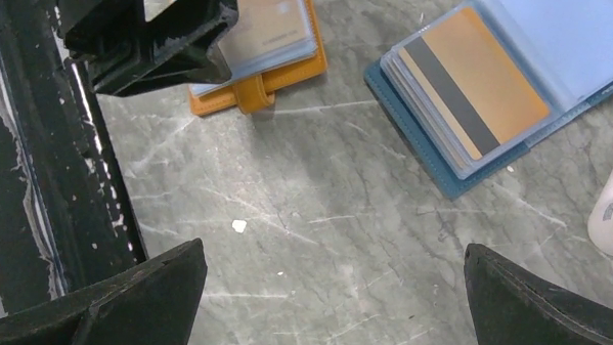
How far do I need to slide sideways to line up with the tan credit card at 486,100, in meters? right: 0.089
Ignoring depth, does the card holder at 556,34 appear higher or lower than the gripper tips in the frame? Higher.
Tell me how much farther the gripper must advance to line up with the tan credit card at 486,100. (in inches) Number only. 5.4
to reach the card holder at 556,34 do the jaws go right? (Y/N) Y.
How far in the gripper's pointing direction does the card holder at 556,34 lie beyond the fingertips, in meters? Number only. 0.166
